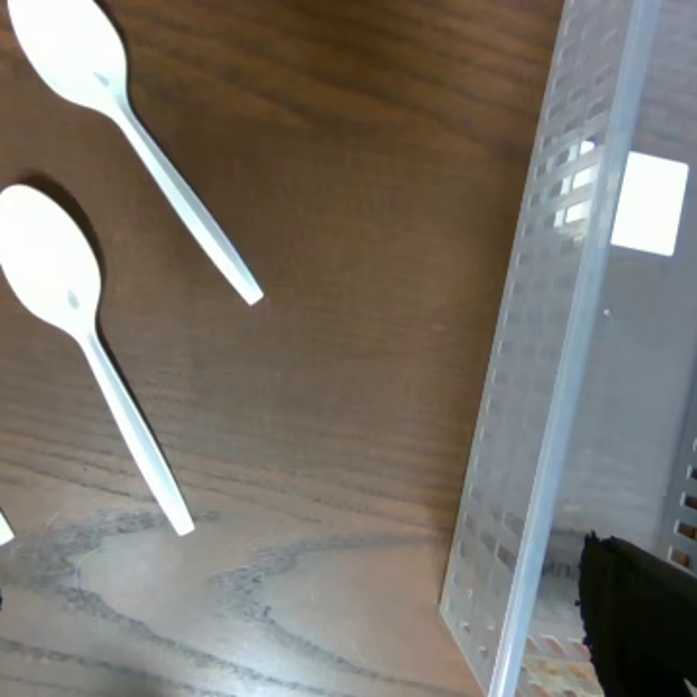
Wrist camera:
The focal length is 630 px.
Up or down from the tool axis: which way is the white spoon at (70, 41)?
You'd move up.
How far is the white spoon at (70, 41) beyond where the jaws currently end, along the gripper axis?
Around 22.3 cm forward.
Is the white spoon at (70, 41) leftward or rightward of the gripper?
Looks like left.
